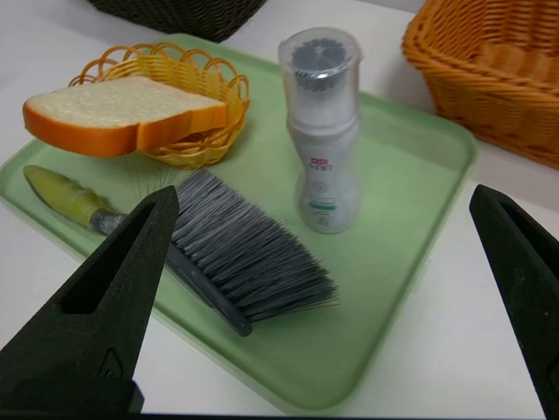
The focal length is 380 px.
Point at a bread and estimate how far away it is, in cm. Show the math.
Location: (118, 116)
Endpoints: (28, 131), (218, 101)
Span in pixels = sqrt((218 - 28)^2 + (131 - 101)^2) = 192 px
Physical span ≈ 14.5 cm
Depth = focal length * physical span / span in pixels = 380 * 14.5 / 192 = 28.7 cm
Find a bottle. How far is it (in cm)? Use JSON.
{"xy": [319, 53], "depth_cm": 18.0}
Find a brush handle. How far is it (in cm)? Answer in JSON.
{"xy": [189, 274], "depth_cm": 24.4}
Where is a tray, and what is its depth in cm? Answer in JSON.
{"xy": [303, 357], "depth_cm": 25.3}
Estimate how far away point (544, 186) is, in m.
0.309
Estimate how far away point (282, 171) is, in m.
0.342
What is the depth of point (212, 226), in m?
0.263
